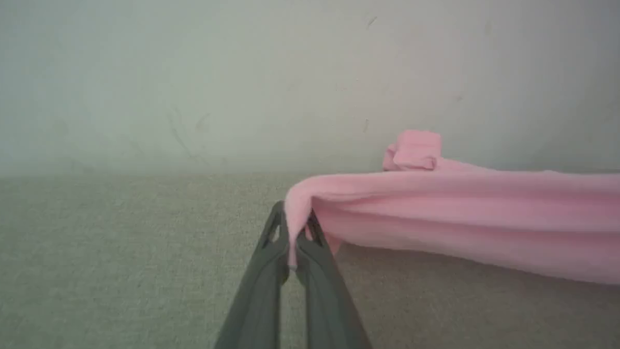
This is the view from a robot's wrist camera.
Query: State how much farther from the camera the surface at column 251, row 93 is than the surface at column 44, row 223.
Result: ~125 millimetres.
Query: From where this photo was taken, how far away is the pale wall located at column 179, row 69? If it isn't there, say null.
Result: ~291 millimetres.
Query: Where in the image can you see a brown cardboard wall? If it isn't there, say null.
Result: null
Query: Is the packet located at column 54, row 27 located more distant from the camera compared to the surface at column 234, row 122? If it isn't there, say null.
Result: null
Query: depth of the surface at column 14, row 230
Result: ~185 millimetres.
